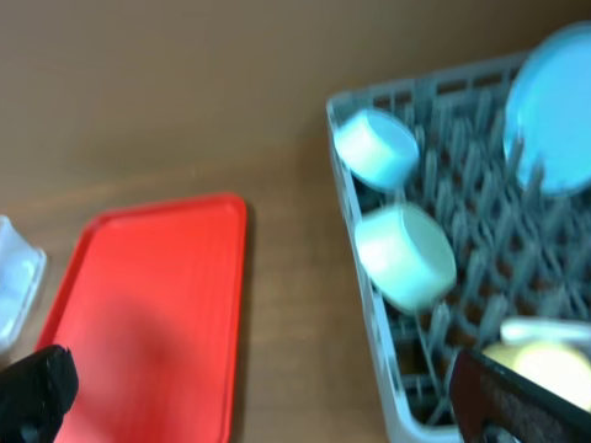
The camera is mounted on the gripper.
Of the point at (52, 384) and the point at (8, 243), the one farther from the camera is the point at (8, 243).
As far as I can tell, the point at (185, 177) is 731 mm from the camera.
For the point at (48, 421) versus the point at (302, 107), closer to the camera is the point at (48, 421).
Looking through the camera, the point at (40, 246) is about 686 mm away.
Going straight from the point at (52, 384) to the point at (48, 421) covers 8 mm.
Measured in 3D, the distance from the point at (185, 177) to the point at (302, 107) is 248 mm.
